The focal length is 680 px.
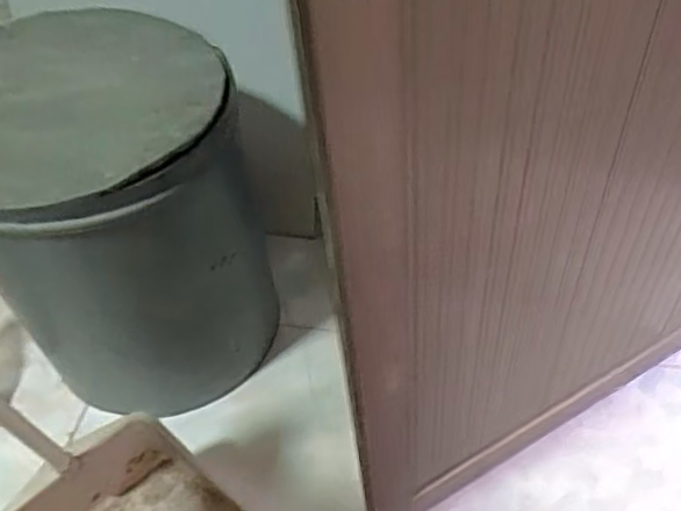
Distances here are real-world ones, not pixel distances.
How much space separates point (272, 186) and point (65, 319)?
40.6 centimetres

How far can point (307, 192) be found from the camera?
119.3 centimetres

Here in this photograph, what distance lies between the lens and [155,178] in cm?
81.4

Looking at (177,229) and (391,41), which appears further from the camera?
(177,229)

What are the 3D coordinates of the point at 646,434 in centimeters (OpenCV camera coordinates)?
(49.3, 29.0, 102.6)

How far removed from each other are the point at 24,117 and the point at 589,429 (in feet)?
2.99

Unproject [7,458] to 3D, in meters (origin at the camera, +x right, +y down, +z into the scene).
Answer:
(-0.509, 0.316, 1.111)

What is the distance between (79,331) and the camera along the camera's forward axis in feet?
3.26

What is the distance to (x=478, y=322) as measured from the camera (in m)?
0.74

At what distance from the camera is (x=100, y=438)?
919mm

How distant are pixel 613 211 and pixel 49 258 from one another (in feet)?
2.19

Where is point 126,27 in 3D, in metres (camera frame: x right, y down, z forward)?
(-0.281, -0.304, 0.970)

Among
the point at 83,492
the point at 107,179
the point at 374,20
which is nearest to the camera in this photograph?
the point at 374,20

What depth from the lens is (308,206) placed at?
4.073 ft

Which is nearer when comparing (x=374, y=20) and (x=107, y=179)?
(x=374, y=20)

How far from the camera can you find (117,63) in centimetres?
93.9

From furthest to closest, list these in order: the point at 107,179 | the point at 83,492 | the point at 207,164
the point at 83,492
the point at 207,164
the point at 107,179

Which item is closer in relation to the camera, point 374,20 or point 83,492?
point 374,20

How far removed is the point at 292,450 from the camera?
110.2cm

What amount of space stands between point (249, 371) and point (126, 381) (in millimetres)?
197

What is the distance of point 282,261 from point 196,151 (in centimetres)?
50.5

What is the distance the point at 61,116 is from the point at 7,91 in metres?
0.09

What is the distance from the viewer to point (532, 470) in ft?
3.31
